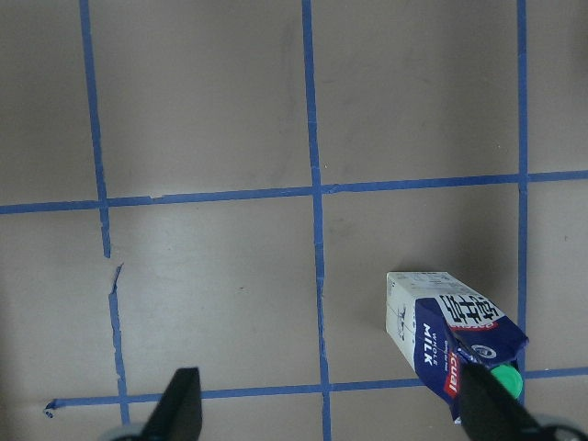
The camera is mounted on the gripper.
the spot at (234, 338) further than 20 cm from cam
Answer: yes
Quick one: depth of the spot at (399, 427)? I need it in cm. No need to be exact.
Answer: Its depth is about 52 cm.
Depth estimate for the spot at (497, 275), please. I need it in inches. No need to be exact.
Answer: I'd estimate 20 in.
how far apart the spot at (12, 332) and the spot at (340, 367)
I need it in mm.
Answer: About 393 mm apart.
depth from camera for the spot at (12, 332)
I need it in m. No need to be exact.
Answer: About 0.50 m.
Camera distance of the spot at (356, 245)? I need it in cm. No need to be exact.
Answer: About 50 cm.
